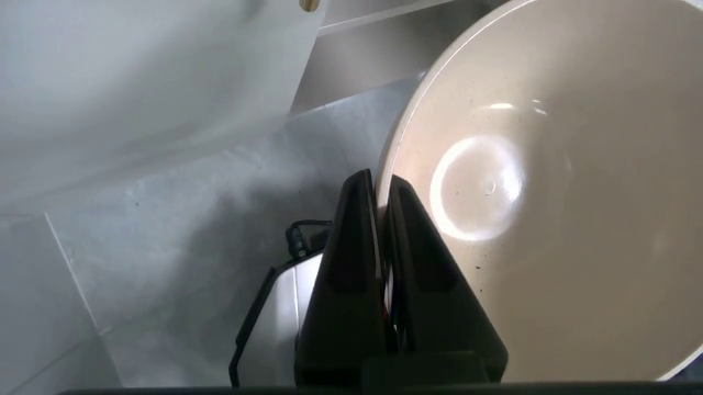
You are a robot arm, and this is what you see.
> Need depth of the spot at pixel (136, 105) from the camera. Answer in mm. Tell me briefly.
It's 288 mm away.
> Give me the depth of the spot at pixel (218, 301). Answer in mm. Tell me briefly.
693 mm, roughly.
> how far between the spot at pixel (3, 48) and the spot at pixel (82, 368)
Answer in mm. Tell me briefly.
roughly 564 mm
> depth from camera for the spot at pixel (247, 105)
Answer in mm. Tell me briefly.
Estimated at 415 mm.
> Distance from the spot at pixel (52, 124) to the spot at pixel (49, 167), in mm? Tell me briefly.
Roughly 116 mm.
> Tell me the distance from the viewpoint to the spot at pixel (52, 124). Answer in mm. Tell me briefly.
Approximately 257 mm.
